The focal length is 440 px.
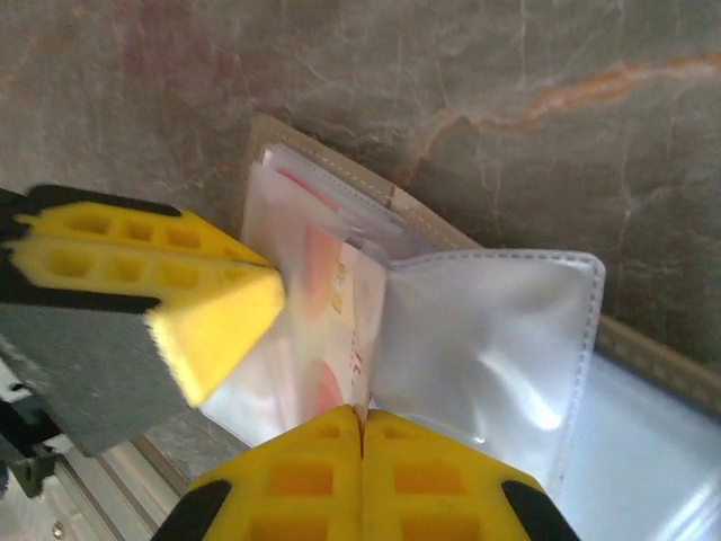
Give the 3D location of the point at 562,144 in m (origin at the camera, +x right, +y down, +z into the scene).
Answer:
(0.043, -0.027, 0.096)

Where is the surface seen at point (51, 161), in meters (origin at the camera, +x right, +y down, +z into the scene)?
(-0.174, -0.058, 0.242)

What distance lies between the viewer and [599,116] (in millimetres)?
92

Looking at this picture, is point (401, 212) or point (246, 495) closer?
point (246, 495)

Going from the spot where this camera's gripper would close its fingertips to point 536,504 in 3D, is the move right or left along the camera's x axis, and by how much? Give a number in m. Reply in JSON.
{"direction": "right", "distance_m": 0.023}

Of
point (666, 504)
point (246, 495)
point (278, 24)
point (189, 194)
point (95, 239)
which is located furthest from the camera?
point (189, 194)

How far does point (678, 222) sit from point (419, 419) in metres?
0.070

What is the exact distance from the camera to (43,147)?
0.808 feet

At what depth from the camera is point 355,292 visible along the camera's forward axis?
11.2 cm

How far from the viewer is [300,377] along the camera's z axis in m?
0.133

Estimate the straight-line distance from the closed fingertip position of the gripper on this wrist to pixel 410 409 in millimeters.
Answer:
19

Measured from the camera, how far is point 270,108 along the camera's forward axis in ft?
0.475

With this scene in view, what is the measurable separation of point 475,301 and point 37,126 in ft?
0.896

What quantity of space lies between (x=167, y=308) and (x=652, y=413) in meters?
0.106

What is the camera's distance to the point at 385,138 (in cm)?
12.1

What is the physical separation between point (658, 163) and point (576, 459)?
0.210ft

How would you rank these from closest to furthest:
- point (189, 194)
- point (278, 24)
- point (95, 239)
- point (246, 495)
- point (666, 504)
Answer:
point (246, 495)
point (666, 504)
point (95, 239)
point (278, 24)
point (189, 194)

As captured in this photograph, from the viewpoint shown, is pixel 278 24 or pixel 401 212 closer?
pixel 401 212

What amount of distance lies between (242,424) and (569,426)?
11.0cm

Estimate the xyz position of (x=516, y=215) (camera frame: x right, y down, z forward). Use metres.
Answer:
(0.035, -0.012, 0.103)

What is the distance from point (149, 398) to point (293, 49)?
0.361ft

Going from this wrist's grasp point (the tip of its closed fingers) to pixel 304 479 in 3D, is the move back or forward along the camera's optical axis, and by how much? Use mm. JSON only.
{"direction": "back", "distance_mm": 22}

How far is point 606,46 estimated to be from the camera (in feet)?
0.296

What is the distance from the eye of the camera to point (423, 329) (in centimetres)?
10.6

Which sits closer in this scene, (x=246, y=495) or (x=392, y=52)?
(x=246, y=495)

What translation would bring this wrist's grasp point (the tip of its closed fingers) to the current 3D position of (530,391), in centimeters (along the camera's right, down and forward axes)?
(3.6, -0.8, 0.2)

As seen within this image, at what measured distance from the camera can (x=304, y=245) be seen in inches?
4.95
